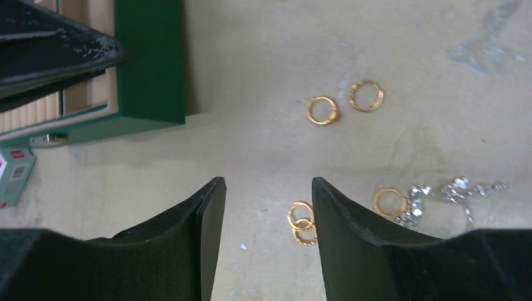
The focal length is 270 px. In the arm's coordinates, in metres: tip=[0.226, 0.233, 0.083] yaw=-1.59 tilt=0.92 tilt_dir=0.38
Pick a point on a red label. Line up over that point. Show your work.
Red label: pixel (17, 153)
Where the gripper would land: (311, 168)
Error right in the image ≈ -0.408 m
Error up in the image ≈ 0.001 m
Image right, in the arm's axes = (cos(yaw), sin(yaw)) = (cos(-1.59), sin(-1.59)) = (-0.019, -1.000)
Image up, in the arm's axes = (-sin(yaw), cos(yaw)) = (1.000, -0.019)
Move = error right × image right + error up × image up = -0.408 × (-0.019, -1.000) + 0.001 × (1.000, -0.019) = (0.009, 0.408) m
New position = tip + move = (0.226, 0.233) + (0.009, 0.408) = (0.235, 0.641) m
Distance to move = √(0.009² + 0.408²) = 0.408 m
Already lined up (within 0.02 m)? 0.408 ≥ 0.02, so no
